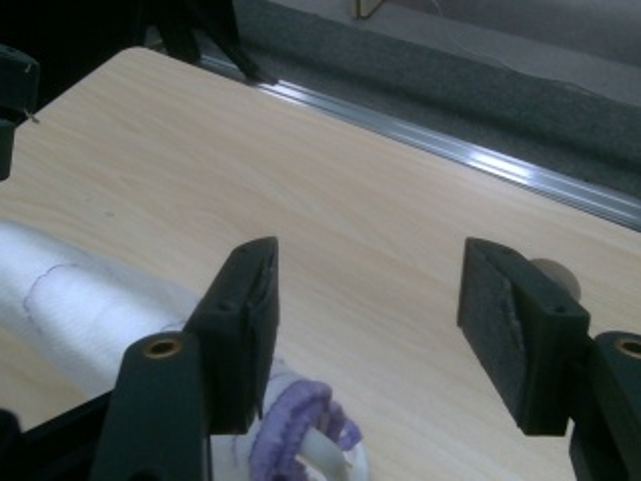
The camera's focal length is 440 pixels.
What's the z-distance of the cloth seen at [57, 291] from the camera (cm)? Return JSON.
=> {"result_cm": 13.0}
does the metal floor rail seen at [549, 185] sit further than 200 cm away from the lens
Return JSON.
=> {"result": false}
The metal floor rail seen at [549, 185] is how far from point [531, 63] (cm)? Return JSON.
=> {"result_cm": 51.8}
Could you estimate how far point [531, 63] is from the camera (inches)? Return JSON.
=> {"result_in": 55.4}
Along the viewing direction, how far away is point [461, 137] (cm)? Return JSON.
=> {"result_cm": 126.9}
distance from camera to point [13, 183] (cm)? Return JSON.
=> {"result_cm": 43.6}
